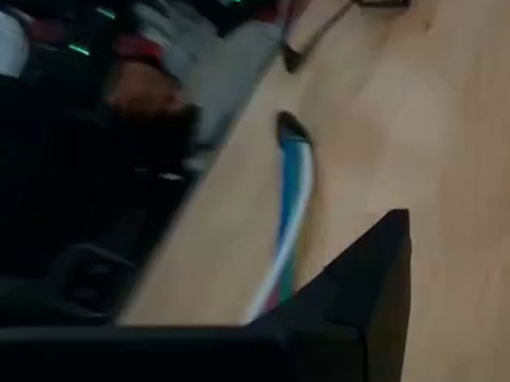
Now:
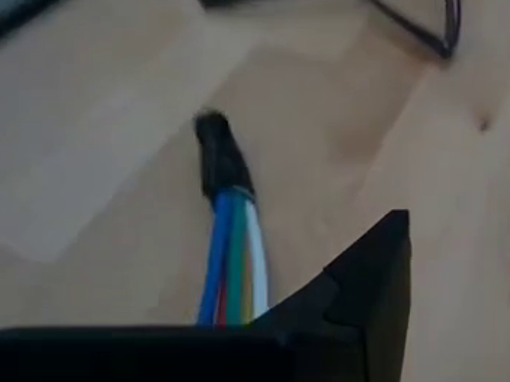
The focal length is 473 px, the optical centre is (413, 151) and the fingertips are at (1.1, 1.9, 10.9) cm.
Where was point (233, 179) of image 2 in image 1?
[294, 134]
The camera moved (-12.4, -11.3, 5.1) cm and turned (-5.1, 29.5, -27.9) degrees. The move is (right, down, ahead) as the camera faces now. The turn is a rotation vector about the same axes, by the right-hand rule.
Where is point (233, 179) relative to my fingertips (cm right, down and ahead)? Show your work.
In image 1: (294, 134)
Lens distortion: small
Without the rotation = (294, 134) rotated by (5.1, -29.5, 27.9) degrees = (17, -65)
Shift in y = -65 − 179 = -244 px
Pixels from centre = -65 − 151 = -216 px
Depth = (focal length × move down − pixels from centre × move ahead) ÷ shift = (473 × (-11.3) − (-216) × 5.1) ÷ (-244) = (-5344.9 − (-1101.6)) ÷ (-244) = -4243.3 ÷ (-244) = 17.4 cm
Right of the camera = (x − centre x) × depth ÷ focal length = (233 − 413) × 17.4 ÷ 473 = -6.6 cm
Down from the camera = (y − centre y) × depth ÷ focal length = (179 − 151) × 17.4 ÷ 473 = 1.0 cm
Offset = (right, down, depth) − fingertips = (-6.6, 1.0, 17.4) − (1.1, 1.9, 10.9) = (-7.7, -0.9, 6.5) cm
Would the fingertips close on that exact spot? no
